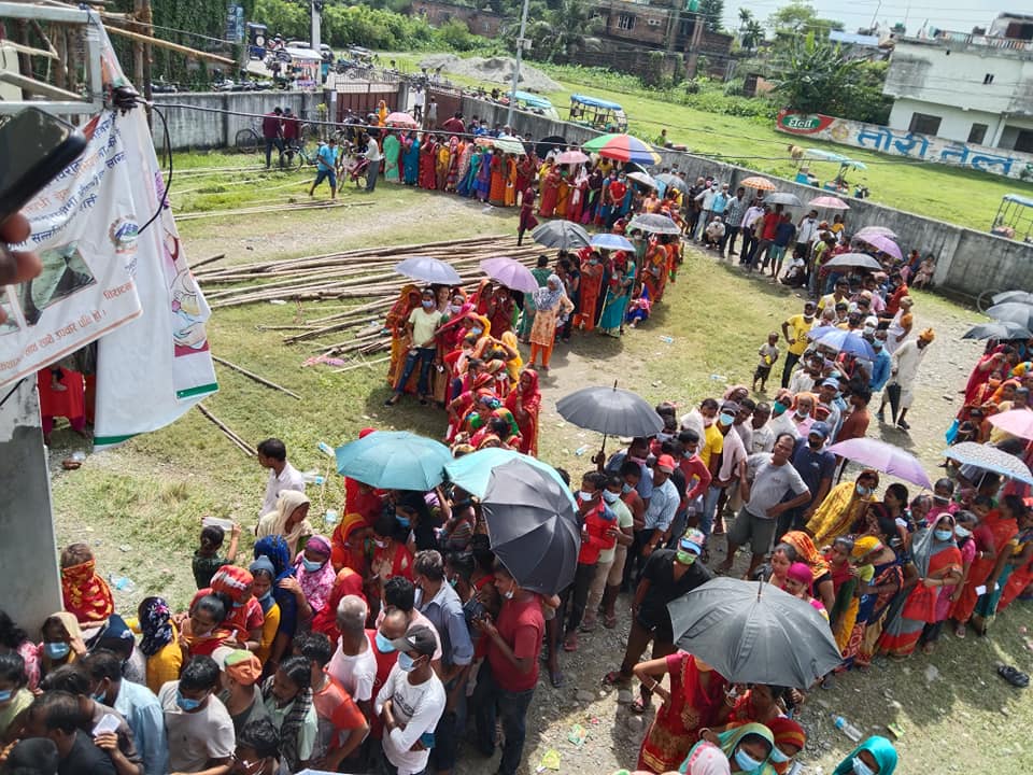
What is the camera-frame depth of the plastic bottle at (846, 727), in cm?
602.0
